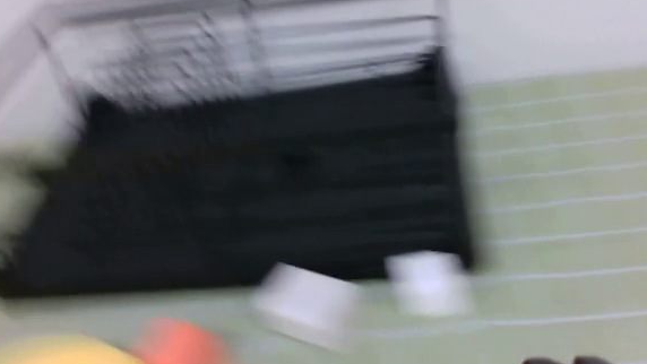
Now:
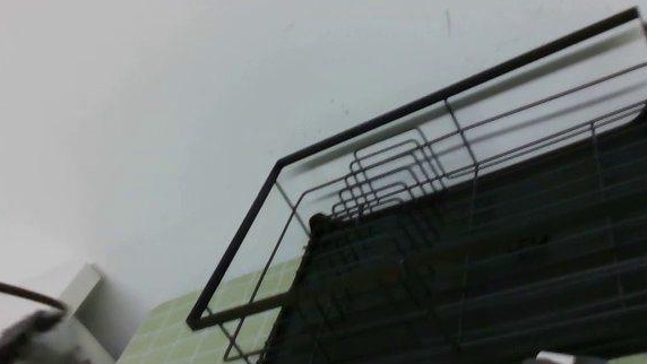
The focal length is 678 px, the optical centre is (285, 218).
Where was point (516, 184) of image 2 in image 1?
[299, 107]
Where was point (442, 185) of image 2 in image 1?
[235, 93]
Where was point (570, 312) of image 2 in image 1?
[323, 229]
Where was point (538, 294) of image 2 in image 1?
[299, 210]
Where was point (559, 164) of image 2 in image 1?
[340, 95]
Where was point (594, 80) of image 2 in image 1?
[385, 21]
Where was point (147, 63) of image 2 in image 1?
out of view
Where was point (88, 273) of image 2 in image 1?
out of view
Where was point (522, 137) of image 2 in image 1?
[313, 62]
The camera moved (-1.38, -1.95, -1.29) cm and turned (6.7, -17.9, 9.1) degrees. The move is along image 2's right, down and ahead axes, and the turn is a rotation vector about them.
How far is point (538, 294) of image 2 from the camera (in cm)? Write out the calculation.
In image 1: (299, 210)
Lens distortion: small
Without the rotation = (299, 210) rotated by (-6.7, 17.9, -9.1) degrees = (525, 272)
Disparity in y = 272 − 294 = -22 px
Pixels from centre = 272 − 218 = 54 px
Depth = (focal length × move down − pixels from centre × move ahead) / disparity = (678 × (-1.95) − 54 × (-1.29)) / (-22) = (-1322.1 − (-69.66)) / (-22) = -1252.44 / (-22) = 56.9 cm
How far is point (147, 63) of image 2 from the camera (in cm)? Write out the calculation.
In image 1: out of view, so can't triangulate
Estimated depth ≈ 81.6 cm
